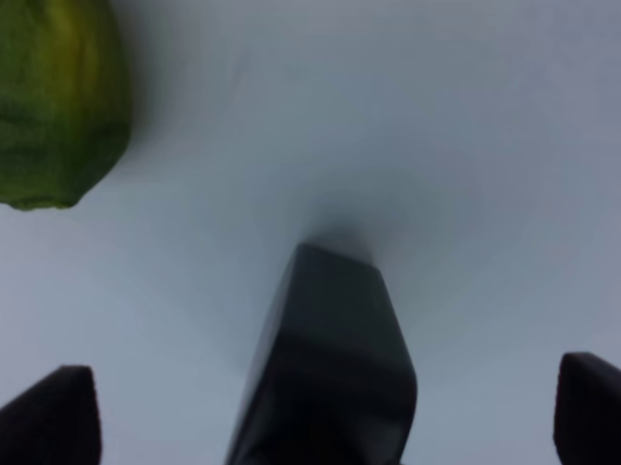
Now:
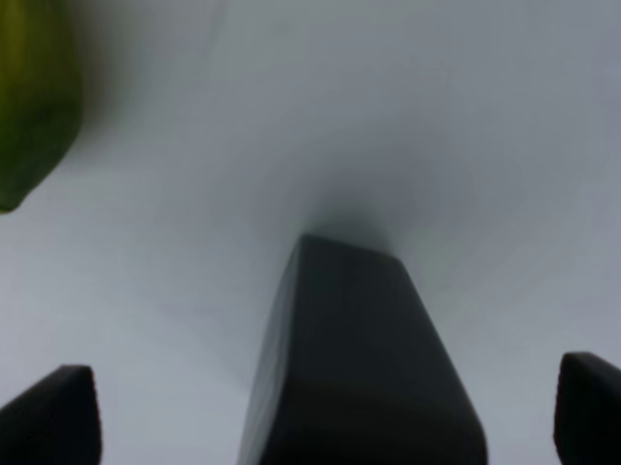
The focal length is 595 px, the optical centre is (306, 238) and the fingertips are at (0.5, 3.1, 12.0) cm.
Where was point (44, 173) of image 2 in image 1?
[98, 178]
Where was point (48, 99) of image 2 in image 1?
[109, 122]
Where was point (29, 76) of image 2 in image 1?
[96, 105]
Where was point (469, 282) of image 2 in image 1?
[440, 291]
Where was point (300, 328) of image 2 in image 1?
[290, 309]
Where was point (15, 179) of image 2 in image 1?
[78, 181]
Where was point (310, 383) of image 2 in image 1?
[294, 334]
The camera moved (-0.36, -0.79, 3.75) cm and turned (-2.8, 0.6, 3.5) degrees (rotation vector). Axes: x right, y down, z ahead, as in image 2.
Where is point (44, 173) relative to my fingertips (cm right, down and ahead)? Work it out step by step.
Match in image 1: (98, 178)
Lens distortion: small
Corrected for the turn = (98, 178) rotated by (2.8, -0.6, -3.5) degrees = (86, 161)
Shift in x = 86 - 44 = 42 px
Pixels from centre = 86 - 306 = -220 px
Depth = (focal length * move right - pixels from centre * move ahead) / shift = (595 * (-0.36) - (-220) * 3.75) / 42 = (-214.2 - (-825)) / 42 = 610.8 / 42 = 14.5 cm
Right of the camera = (x - centre x) * depth / focal length = (44 - 306) * 14.5 / 595 = -6.4 cm
Down from the camera = (y - centre y) * depth / focal length = (173 - 238) * 14.5 / 595 = -1.6 cm
Offset = (right, down, depth) - fingertips = (-6.4, -1.6, 14.5) - (0.5, 3.1, 12.0) = (-6.9, -4.7, 2.5) cm
Would the fingertips close on that exact spot? no
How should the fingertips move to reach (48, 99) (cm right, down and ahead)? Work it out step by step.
Match in image 1: (109, 122)
Lens distortion: small
Corrected for the turn = (109, 122) rotated by (2.8, -0.6, -3.5) degrees = (92, 104)
Shift in x = 92 - 48 = 44 px
Pixels from centre = 92 - 306 = -214 px
Depth = (focal length * move right - pixels from centre * move ahead) / shift = (595 * (-0.36) - (-214) * 3.75) / 44 = (-214.2 - (-802.5)) / 44 = 588.3 / 44 = 13.4 cm
Right of the camera = (x - centre x) * depth / focal length = (48 - 306) * 13.4 / 595 = -5.8 cm
Down from the camera = (y - centre y) * depth / focal length = (99 - 238) * 13.4 / 595 = -3.1 cm
Offset = (right, down, depth) - fingertips = (-5.8, -3.1, 13.4) - (0.5, 3.1, 12.0) = (-6.3, -6.2, 1.4) cm
Would the fingertips close on that exact spot? no
